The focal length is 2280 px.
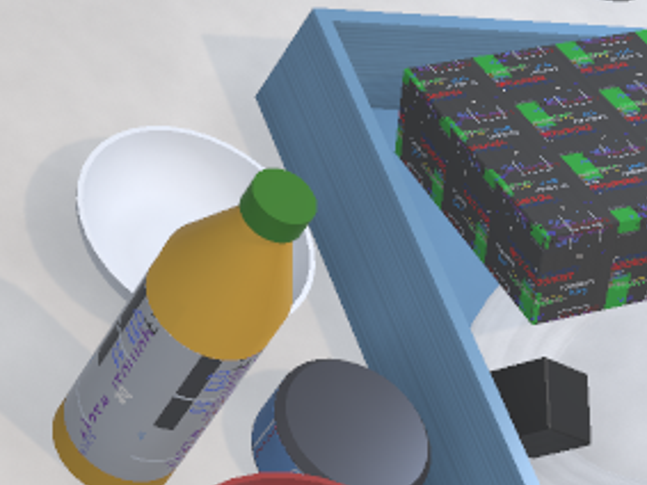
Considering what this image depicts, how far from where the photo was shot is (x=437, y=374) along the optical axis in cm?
113.4

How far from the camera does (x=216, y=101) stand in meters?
1.260

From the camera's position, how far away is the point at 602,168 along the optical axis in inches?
45.39

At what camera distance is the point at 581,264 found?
3.675ft

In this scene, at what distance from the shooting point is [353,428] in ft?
3.626

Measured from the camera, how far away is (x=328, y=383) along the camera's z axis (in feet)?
3.663
